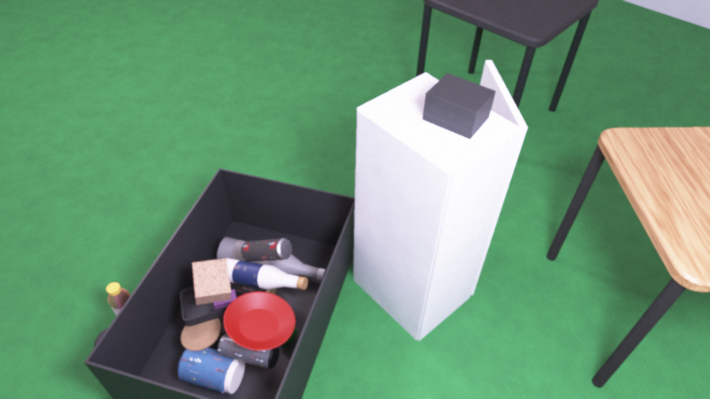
Could you estimate how far the can at pixel (x=247, y=354) is from the camera?
A) 1.87 meters
B) 0.70 meters
C) 0.43 meters
D) 1.14 meters
-> D)
How far is the spot at pixel (x=480, y=103) from where the picture was taken?
A) 0.50 meters
B) 0.93 meters
-> B)
What distance separates the coaster at pixel (x=200, y=335) from the camera?
A) 1.21 meters
B) 2.42 meters
-> A)
